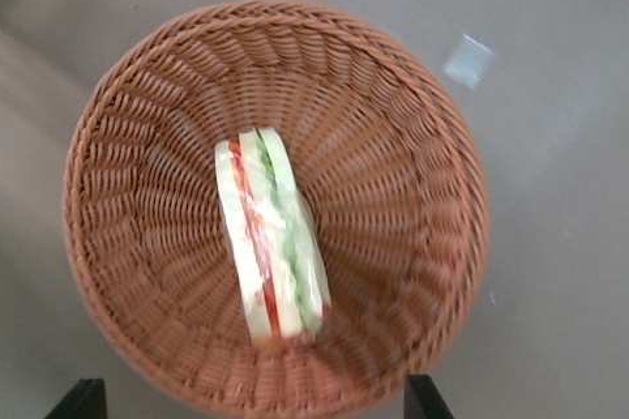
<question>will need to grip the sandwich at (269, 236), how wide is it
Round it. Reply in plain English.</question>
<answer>Looks like 5 cm.</answer>
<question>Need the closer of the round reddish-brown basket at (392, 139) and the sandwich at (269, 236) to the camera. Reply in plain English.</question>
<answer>The sandwich, by the look of it.</answer>
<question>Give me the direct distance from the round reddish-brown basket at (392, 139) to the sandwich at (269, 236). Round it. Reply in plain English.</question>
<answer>It's about 13 cm.</answer>
